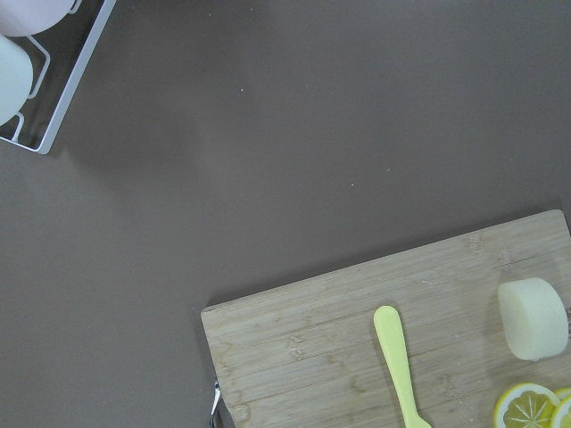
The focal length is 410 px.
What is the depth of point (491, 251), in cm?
35.9
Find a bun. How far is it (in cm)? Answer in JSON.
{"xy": [533, 318], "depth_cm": 32.1}
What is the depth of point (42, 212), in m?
0.38
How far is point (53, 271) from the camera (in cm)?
37.2
